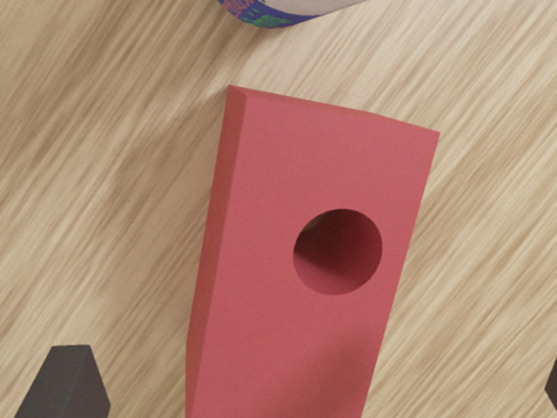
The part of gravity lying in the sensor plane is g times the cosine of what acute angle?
approximately 71 deg

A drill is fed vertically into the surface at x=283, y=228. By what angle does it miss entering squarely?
approximately 0 deg

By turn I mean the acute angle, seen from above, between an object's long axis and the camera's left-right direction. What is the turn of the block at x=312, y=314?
approximately 79 deg

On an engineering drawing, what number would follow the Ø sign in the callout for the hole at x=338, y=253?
approximately 1.1 in

